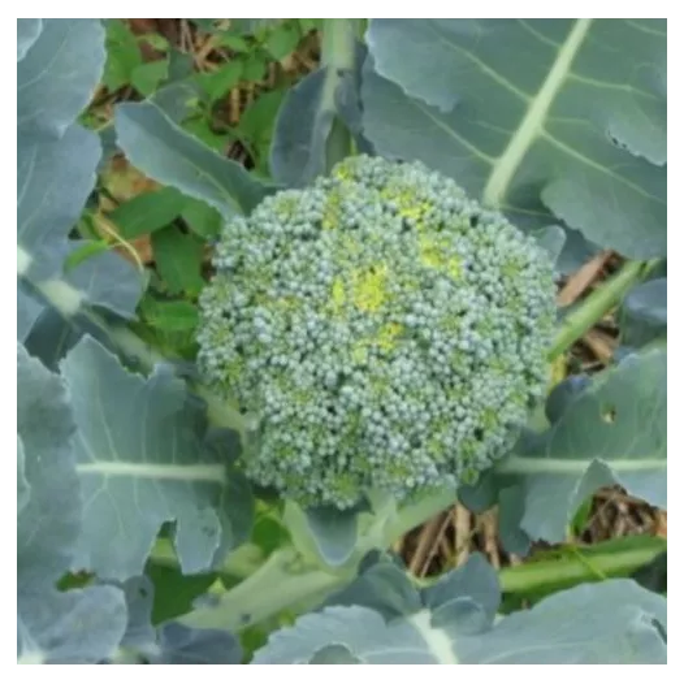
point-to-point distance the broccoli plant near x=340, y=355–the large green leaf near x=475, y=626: 0.115m.
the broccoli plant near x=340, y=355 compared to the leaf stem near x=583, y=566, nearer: The broccoli plant.
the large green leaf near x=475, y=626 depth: 0.706m.
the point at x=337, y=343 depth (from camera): 0.698m.
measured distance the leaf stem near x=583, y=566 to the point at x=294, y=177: 0.216m.
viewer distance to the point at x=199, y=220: 0.859m.
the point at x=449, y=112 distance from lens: 0.762m.
